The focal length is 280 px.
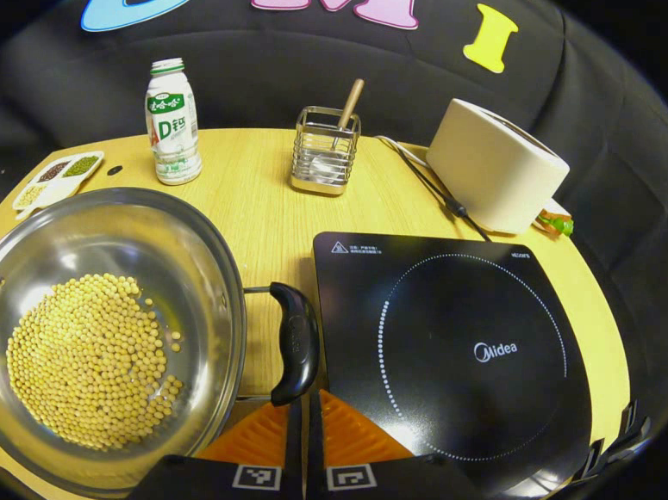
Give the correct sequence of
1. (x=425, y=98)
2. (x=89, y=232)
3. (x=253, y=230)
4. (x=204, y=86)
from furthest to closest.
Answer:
(x=425, y=98) > (x=204, y=86) > (x=253, y=230) > (x=89, y=232)

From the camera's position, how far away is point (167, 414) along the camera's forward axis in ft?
0.44

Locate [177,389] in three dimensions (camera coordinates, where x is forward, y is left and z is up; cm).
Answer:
(14.9, 10.9, -11.2)

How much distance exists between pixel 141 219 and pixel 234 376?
17.1cm

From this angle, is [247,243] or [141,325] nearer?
[141,325]

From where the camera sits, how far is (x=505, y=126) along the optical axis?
0.28 m

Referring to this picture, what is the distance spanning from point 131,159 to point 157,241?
31.3cm

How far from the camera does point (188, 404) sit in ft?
0.47

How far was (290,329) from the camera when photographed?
0.406 ft

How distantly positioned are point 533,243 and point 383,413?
0.39 metres

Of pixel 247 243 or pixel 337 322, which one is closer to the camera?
pixel 337 322

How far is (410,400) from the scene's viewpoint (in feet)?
0.45

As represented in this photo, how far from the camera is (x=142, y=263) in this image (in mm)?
200

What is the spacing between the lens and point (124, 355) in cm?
15.2

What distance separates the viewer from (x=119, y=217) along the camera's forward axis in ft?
0.63

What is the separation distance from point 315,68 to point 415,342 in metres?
0.60

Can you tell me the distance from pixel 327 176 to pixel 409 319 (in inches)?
9.26

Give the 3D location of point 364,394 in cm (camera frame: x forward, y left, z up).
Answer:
(13.7, -2.0, -9.3)

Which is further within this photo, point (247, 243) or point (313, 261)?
point (247, 243)

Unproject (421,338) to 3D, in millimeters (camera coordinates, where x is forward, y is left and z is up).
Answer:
(169, -59, -65)

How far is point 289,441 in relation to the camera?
0.08m

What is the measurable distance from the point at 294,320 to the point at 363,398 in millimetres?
68

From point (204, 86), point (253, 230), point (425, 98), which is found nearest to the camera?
point (253, 230)
